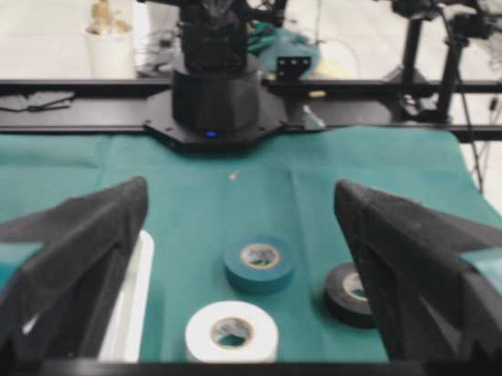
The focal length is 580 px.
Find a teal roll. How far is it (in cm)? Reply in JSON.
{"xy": [245, 277], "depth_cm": 54.3}
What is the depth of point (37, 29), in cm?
360.7
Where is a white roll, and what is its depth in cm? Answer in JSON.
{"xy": [213, 348], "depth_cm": 46.7}
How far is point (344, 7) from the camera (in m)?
4.152
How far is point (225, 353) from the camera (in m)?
0.463
